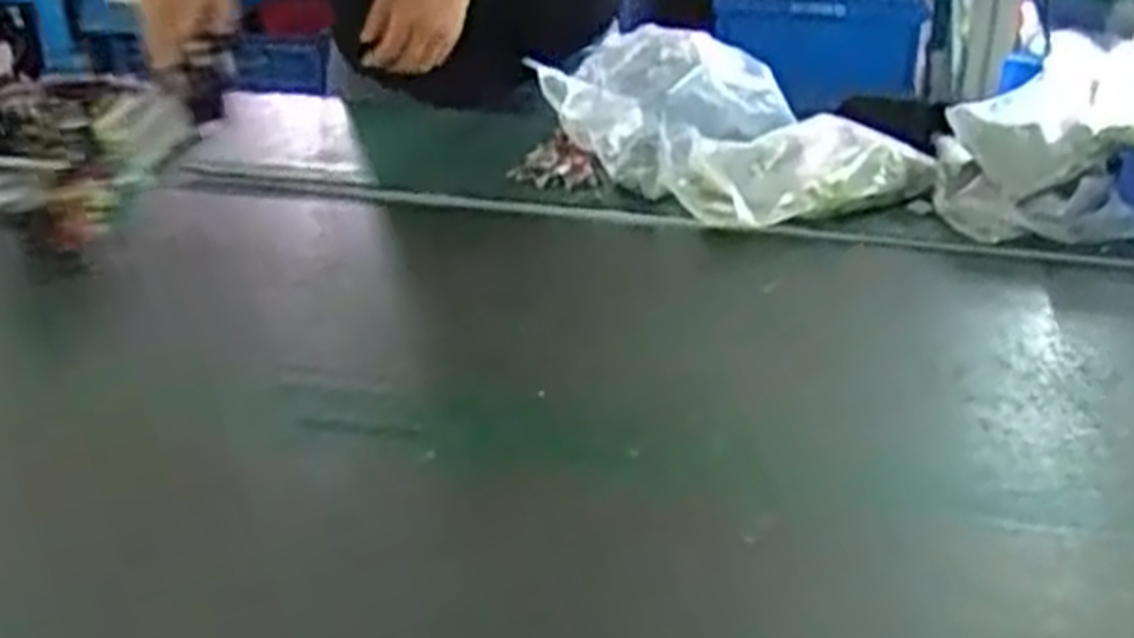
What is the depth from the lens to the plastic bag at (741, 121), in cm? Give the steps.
Opposite edges: (601, 41), (916, 199)
Real size parallel to the image plane ≈ 36.3 cm
Size in pixels = √((916 − 601)² + (199 − 41)²) = 352 px
Focal length ≈ 1230 px
Depth = focal length × real size / size in pixels = 1230 × 36.3 / 352 = 126.8 cm
